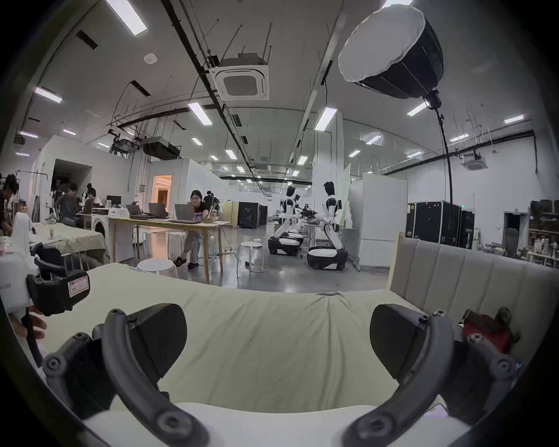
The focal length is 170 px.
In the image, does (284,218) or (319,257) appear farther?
(284,218)

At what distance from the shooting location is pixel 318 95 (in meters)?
4.305

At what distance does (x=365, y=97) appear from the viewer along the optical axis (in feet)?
12.349

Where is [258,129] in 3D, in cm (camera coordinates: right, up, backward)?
(-97.4, 426.4, -665.9)

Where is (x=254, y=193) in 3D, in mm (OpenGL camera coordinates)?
(-1237, 1523, -8103)

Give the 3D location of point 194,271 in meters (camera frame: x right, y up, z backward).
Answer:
(-1.231, -0.695, -2.116)

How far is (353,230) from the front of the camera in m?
3.137

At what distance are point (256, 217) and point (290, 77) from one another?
235.38 inches

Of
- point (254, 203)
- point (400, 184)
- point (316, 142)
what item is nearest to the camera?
point (400, 184)

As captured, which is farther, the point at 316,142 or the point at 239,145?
the point at 239,145

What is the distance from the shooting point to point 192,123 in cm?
578.2

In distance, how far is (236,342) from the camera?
0.444 m

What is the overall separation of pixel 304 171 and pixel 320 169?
86.69 inches

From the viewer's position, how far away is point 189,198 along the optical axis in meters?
6.308

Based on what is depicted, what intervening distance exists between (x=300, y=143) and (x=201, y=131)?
4.554 m

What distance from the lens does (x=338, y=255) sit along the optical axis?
2640 millimetres

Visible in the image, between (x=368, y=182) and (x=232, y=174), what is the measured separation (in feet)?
23.718

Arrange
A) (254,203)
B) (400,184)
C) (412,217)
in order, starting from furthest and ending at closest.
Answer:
(254,203) → (412,217) → (400,184)

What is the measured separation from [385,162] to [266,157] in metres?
6.092

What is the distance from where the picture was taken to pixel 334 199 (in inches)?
103.93

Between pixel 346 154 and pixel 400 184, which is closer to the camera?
pixel 400 184

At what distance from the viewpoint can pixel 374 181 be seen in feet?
8.656

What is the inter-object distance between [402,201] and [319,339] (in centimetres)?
312.0
